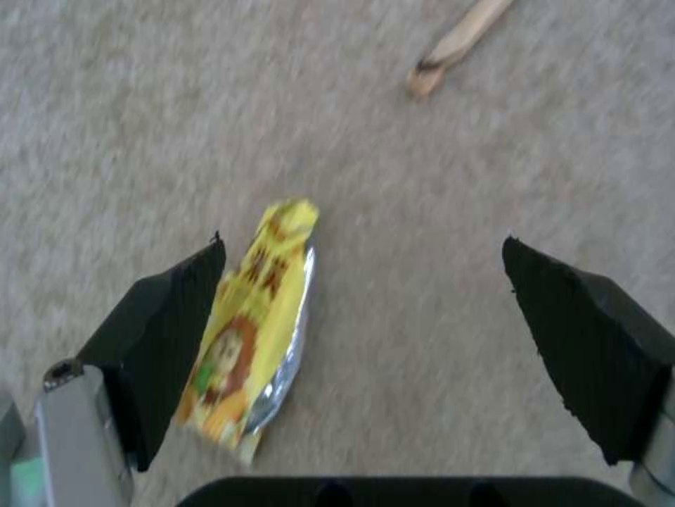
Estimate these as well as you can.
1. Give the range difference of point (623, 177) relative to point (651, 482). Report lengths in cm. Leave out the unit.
15.1
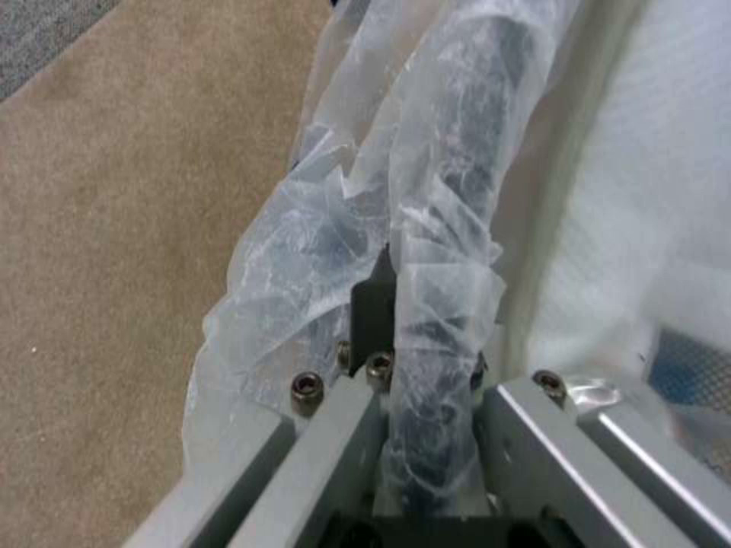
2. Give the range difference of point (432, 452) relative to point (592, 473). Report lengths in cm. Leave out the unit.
2.5
